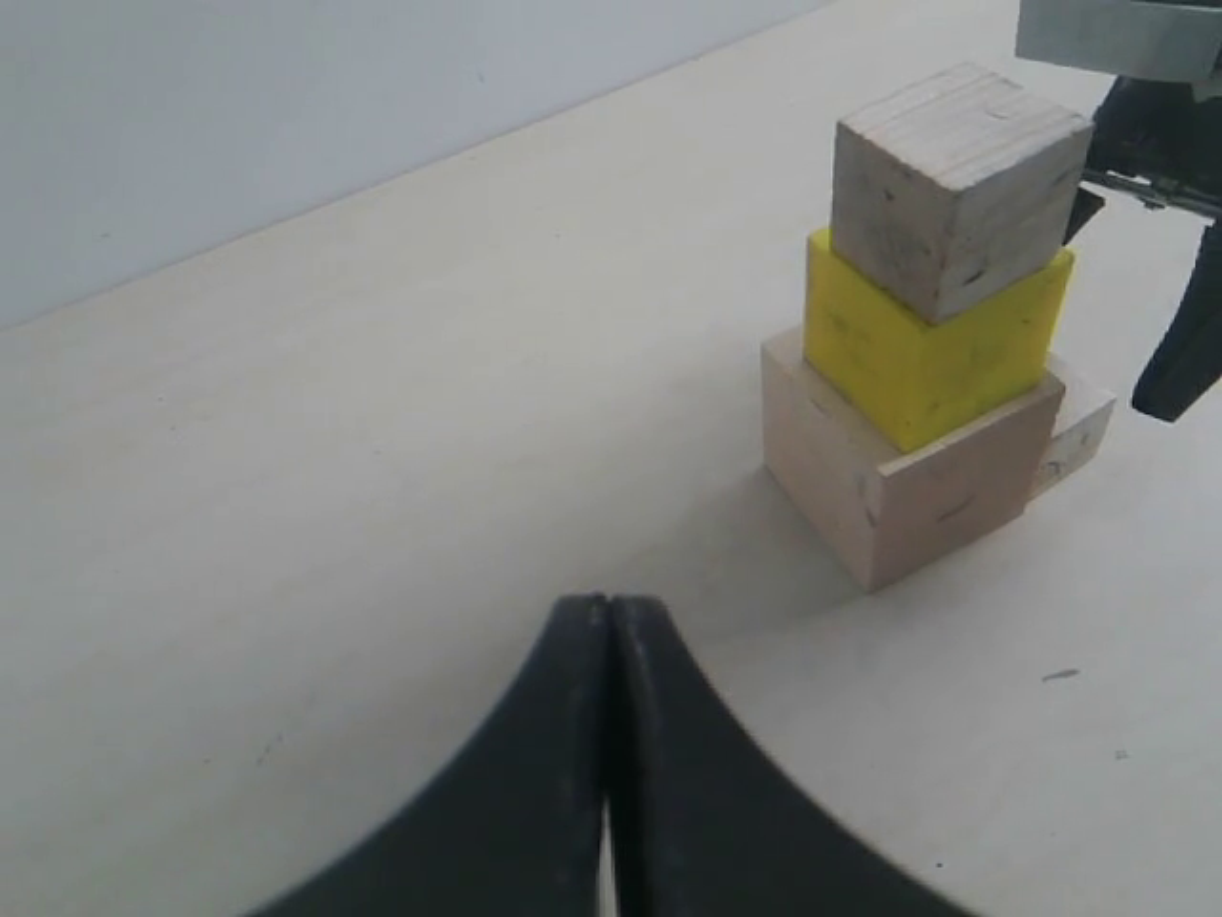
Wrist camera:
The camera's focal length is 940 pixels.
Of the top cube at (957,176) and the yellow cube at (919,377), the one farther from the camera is the yellow cube.
